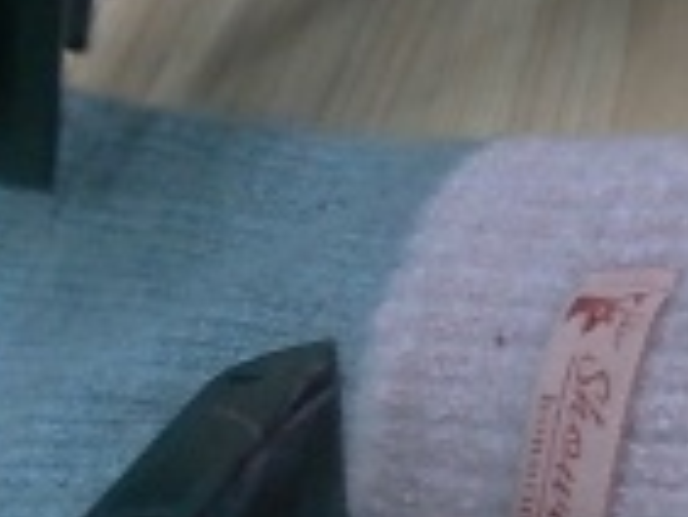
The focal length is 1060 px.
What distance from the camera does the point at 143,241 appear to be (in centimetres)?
18.7

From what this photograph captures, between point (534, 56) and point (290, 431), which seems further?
point (534, 56)

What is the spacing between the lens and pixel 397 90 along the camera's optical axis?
0.18m

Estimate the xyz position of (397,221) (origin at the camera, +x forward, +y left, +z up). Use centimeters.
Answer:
(16.3, -0.9, 0.5)

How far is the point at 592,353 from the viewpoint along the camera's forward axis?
120 millimetres

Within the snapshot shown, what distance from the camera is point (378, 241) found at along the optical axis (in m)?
0.16

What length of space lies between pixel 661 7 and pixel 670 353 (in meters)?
0.07

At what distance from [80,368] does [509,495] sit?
8.4 cm

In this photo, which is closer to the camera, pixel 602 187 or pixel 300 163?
pixel 602 187

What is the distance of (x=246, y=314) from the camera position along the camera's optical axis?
16.6 cm

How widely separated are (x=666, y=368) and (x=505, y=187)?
42 mm

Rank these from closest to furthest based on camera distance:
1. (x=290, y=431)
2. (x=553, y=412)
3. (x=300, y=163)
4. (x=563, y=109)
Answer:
1. (x=290, y=431)
2. (x=553, y=412)
3. (x=563, y=109)
4. (x=300, y=163)

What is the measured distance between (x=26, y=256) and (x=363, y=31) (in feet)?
0.23

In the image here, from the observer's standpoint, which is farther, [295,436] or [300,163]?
[300,163]

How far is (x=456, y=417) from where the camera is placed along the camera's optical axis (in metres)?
0.12

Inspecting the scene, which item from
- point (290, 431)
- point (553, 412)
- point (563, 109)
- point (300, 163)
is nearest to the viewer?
point (290, 431)

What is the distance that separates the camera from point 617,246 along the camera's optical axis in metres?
0.13

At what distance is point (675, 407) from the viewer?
0.366 feet

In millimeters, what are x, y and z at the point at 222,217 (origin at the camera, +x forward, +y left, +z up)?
(182, 19, 6)

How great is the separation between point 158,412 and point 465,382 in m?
0.05

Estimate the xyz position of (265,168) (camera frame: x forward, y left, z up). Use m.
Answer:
(0.184, 0.012, 0.014)

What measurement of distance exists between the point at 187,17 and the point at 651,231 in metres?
0.12

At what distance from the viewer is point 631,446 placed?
112mm
